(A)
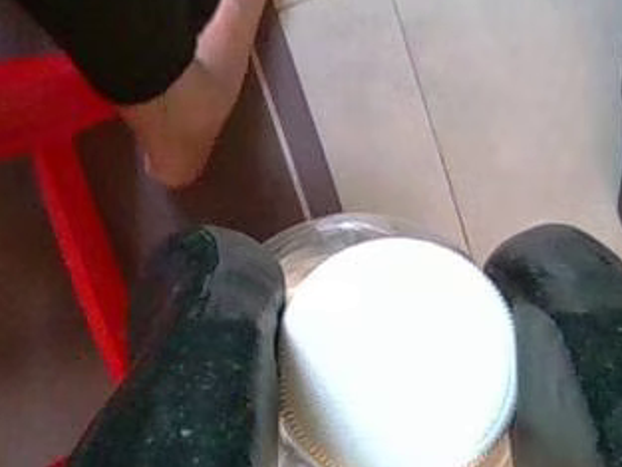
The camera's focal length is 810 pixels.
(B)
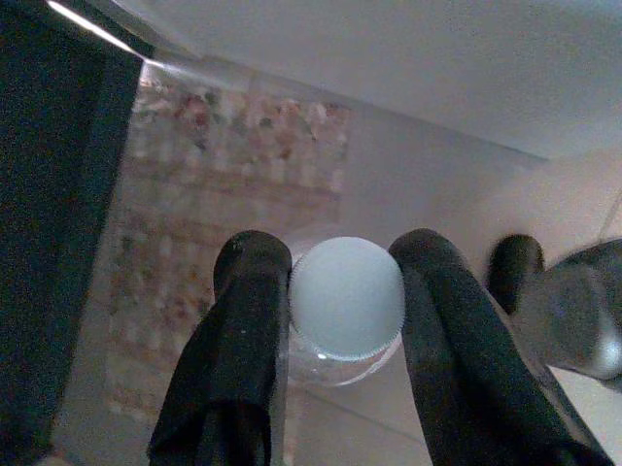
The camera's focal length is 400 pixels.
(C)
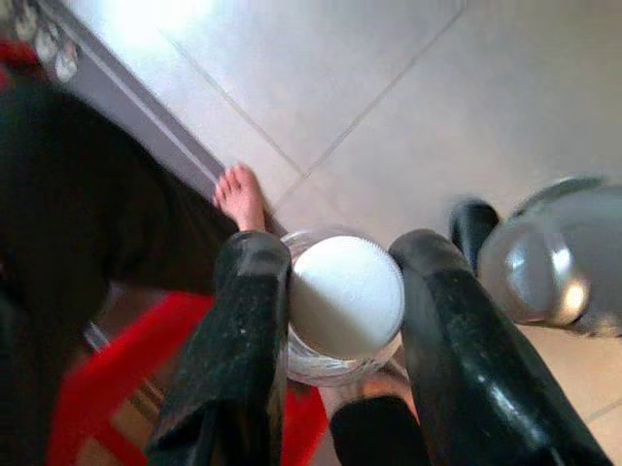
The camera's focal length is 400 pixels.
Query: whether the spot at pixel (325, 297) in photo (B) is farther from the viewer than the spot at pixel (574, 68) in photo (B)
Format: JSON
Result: {"result": false}
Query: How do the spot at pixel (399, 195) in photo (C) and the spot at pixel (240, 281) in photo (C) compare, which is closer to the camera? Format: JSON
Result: {"result": "spot at pixel (240, 281) in photo (C)"}
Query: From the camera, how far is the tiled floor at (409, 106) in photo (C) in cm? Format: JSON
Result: {"result_cm": 60.0}
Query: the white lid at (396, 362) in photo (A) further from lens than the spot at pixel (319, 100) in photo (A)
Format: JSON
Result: {"result": false}
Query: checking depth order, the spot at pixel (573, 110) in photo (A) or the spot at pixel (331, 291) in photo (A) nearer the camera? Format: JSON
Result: {"result": "spot at pixel (331, 291) in photo (A)"}
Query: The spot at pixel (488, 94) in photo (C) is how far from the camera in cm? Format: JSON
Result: {"result_cm": 57.4}
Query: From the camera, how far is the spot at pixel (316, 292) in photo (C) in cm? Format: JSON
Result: {"result_cm": 8.6}
